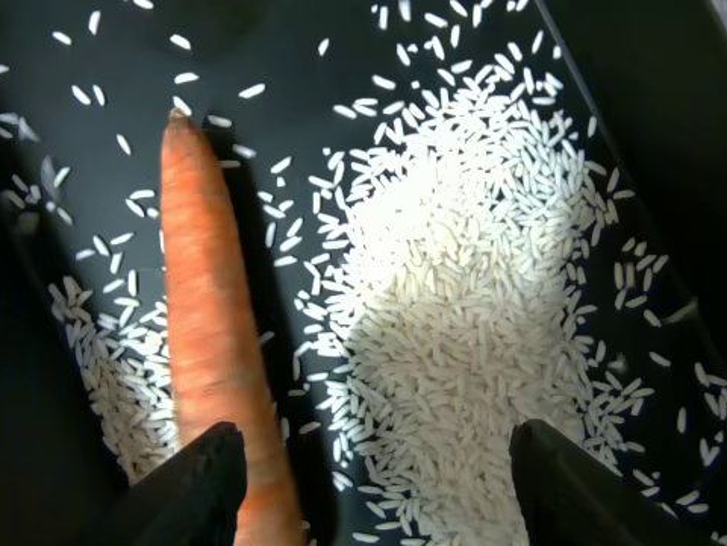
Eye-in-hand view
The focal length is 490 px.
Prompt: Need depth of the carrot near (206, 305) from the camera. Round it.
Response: About 5 inches.

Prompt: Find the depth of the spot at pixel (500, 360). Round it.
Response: About 5 inches.

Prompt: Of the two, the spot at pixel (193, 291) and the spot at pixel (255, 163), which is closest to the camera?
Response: The spot at pixel (193, 291).

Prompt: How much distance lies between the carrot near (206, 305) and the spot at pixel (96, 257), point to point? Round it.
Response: About 2 inches.

